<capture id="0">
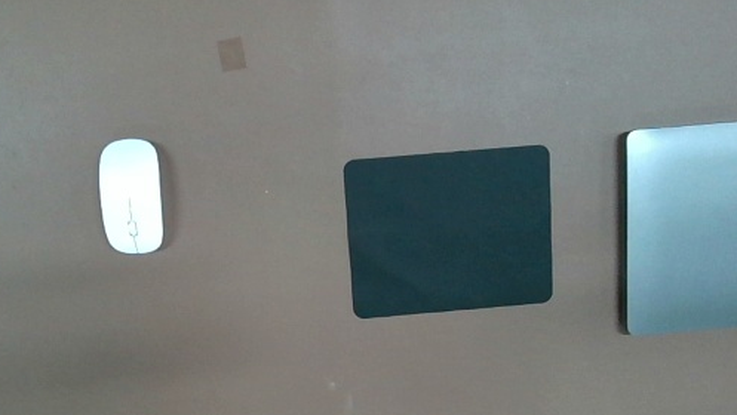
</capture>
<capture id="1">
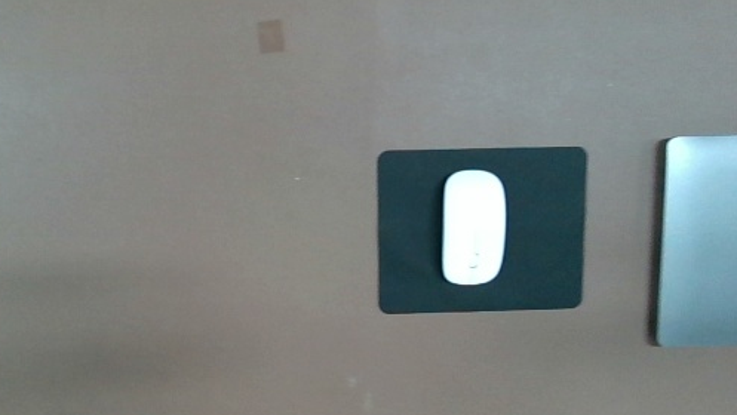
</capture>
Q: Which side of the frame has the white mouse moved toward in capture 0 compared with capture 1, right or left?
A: left
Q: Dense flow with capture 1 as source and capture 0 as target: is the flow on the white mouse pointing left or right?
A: left
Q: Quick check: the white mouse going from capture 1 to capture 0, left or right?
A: left
